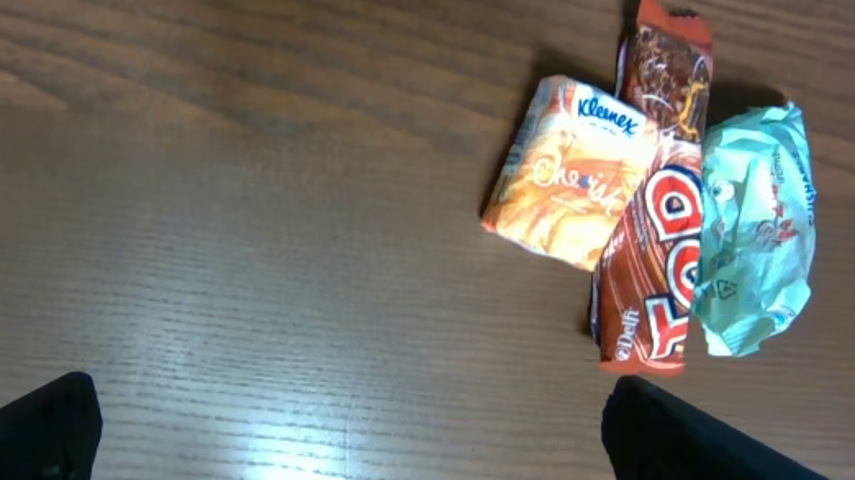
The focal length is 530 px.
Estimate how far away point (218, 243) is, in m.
0.241
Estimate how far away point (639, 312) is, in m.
0.246
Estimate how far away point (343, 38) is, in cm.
23.7
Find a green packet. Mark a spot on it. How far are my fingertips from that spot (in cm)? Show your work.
Where the fingertips would meet: at (344, 405), depth ≈ 9.5 cm
Green packet: at (759, 190), depth ≈ 23.8 cm
Ahead = object depth − fingertip depth = 23.8 − 9.5 = 14.3 cm
Right of the fingertips ≈ 18.6 cm
Down from the fingertips ≈ -4.6 cm
Straight-line distance = √(ahead² + right² + down²) = √(14.3² + 18.6² + (-4.6)²) = 23.9 cm
